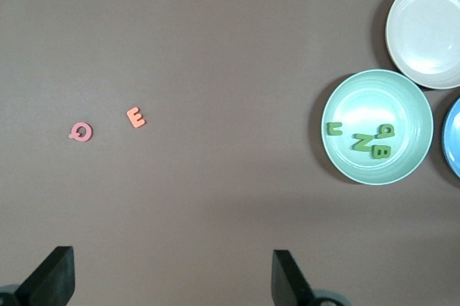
width across the green plate (millimetres) ... 192
